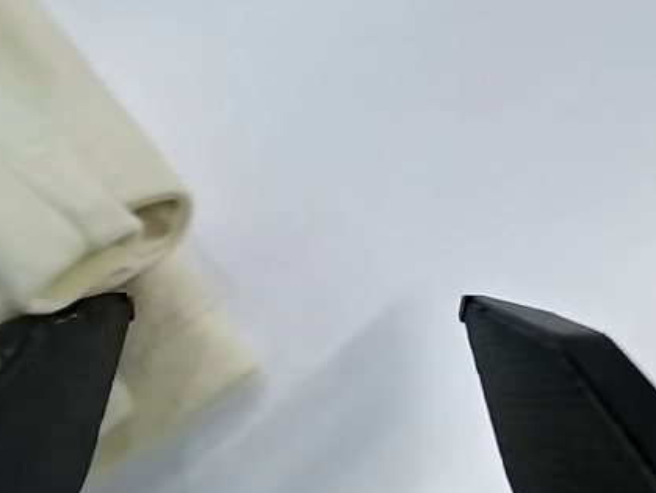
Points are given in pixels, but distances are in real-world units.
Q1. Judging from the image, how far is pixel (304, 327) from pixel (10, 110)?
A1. 73 mm

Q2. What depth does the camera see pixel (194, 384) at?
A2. 103 mm

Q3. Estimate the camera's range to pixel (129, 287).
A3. 103 mm

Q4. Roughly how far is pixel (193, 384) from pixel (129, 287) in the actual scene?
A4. 26 mm

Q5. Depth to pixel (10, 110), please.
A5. 83 mm

